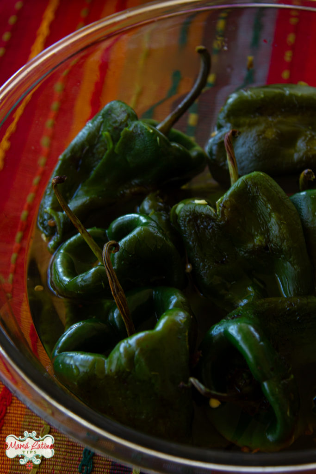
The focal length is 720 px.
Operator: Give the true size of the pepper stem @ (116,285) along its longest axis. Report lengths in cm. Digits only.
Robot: 4
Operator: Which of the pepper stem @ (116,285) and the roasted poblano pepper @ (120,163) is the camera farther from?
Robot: roasted poblano pepper
